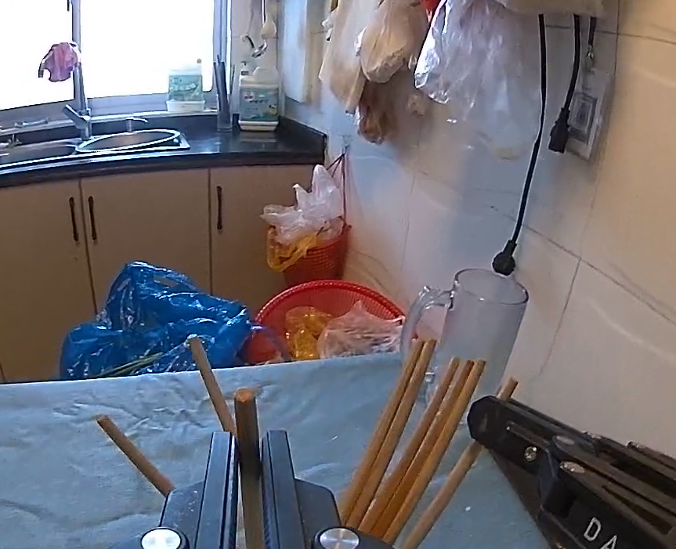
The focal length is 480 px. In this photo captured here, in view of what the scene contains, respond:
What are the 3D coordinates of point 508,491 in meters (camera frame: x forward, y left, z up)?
(0.417, -0.175, -0.203)

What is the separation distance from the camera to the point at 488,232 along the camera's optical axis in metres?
0.77

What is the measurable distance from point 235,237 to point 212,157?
25.4 cm

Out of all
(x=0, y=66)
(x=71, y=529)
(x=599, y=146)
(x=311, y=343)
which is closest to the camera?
(x=71, y=529)

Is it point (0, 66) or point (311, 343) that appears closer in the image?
point (311, 343)

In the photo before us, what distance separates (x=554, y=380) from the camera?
0.64 metres

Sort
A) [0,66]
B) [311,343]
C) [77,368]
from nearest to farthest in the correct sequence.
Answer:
[77,368] → [311,343] → [0,66]

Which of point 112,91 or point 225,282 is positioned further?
point 112,91

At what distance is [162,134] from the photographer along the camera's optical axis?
4.976 ft

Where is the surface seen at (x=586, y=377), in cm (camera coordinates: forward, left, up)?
(58.5, -34.3, -12.7)

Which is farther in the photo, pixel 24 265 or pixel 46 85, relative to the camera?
pixel 46 85

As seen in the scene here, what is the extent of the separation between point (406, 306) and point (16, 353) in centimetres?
120.5

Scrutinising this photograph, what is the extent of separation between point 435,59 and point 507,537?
0.58m

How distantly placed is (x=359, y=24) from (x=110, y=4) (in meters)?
1.18

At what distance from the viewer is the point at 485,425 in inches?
7.32

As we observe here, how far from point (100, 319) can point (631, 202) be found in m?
0.88

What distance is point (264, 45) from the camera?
1582mm

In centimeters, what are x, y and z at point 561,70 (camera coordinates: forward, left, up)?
(56.7, -31.3, 27.8)

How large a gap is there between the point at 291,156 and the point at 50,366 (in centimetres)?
102.1

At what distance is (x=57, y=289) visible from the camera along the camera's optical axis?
1260 millimetres

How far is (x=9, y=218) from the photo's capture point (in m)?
1.12

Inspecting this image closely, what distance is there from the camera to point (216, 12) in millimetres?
1670

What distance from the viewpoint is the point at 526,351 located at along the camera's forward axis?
69.8cm
